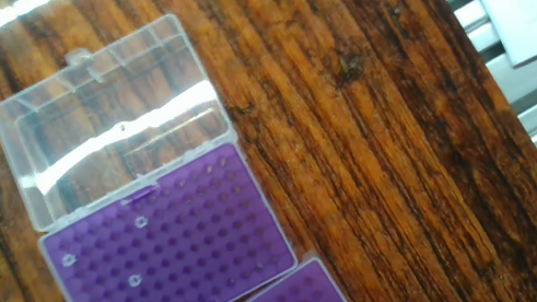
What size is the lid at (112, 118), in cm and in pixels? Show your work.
True size ≈ 13.6 cm
Edges: (11, 167), (204, 74)
Size in pixels = sqrt((204 - 11)^2 + (167 - 74)^2) = 214 px
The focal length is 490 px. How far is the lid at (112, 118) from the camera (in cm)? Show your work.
Distance from the camera = focal length * true size / size in pixels = 490 * 13.6 / 214 = 31.1 cm
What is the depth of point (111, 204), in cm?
27.7
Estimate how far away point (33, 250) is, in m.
0.321
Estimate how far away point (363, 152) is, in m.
0.321
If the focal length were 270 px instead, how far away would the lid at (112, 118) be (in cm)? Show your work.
Distance from the camera = focal length * true size / size in pixels = 270 * 13.6 / 214 = 17.2 cm
